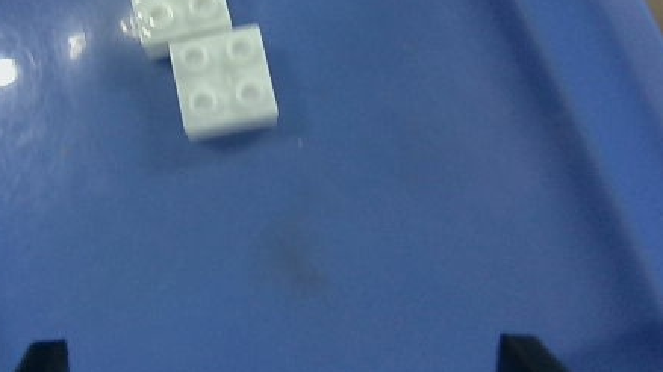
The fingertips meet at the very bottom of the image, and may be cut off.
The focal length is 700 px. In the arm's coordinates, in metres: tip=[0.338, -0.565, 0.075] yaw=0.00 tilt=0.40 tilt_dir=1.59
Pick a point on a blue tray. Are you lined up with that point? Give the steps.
Blue tray: pixel (423, 221)
Going straight down, the gripper lands at: (267, 340)
Gap right in the picture ≈ 0.055 m
Gap up in the picture ≈ 0.037 m
Picture right, in the arm's axes = (cos(yaw), sin(yaw)) = (cos(0.00), sin(0.00)) = (1.000, 0.000)
Picture up, in the arm's axes = (-sin(yaw), cos(yaw)) = (0.000, 1.000)
Move = gap right × picture right + gap up × picture up = 0.055 × (1.000, 0.000) + 0.037 × (0.000, 1.000) = (0.055, 0.037) m
New position = tip + move = (0.338, -0.565) + (0.055, 0.037) = (0.393, -0.528) m
Distance to move = √(0.055² + 0.037²) = 0.066 m
Lined up (within 0.02 m)? 0.066 ≥ 0.02, so no
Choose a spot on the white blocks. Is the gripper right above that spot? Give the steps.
White blocks: pixel (224, 83)
Going straight down, the gripper lands at: (267, 340)
Gap right in the picture ≈ -0.012 m
Gap up in the picture ≈ 0.082 m
Picture right, in the arm's axes = (cos(yaw), sin(yaw)) = (cos(0.00), sin(0.00)) = (1.000, 0.000)
Picture up, in the arm's axes = (-sin(yaw), cos(yaw)) = (0.000, 1.000)
Move = gap right × picture right + gap up × picture up = -0.012 × (1.000, 0.000) + 0.082 × (0.000, 1.000) = (-0.012, 0.082) m
New position = tip + move = (0.338, -0.565) + (-0.012, 0.082) = (0.326, -0.483) m
Distance to move = √((-0.012)² + 0.082²) = 0.083 m
Lined up (within 0.02 m)? 0.083 ≥ 0.02, so no
